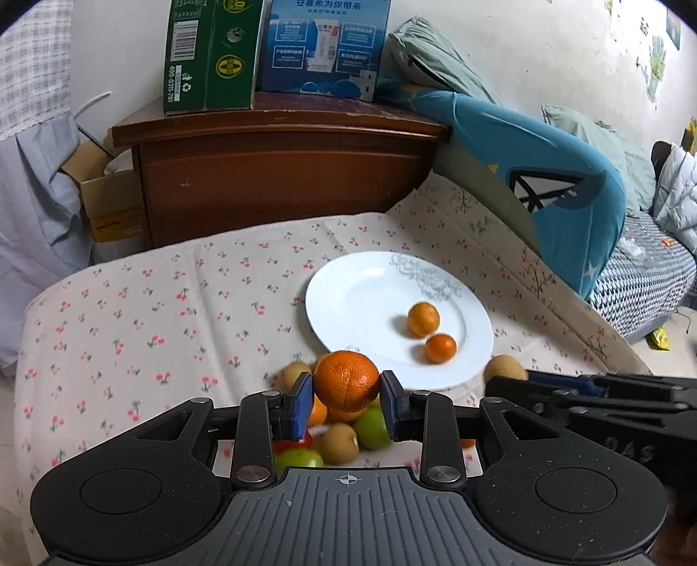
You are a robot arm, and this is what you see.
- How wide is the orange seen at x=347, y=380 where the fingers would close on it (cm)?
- about 2.9 centimeters
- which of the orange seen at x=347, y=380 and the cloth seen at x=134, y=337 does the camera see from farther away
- the cloth
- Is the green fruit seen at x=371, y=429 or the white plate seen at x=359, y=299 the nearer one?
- the green fruit
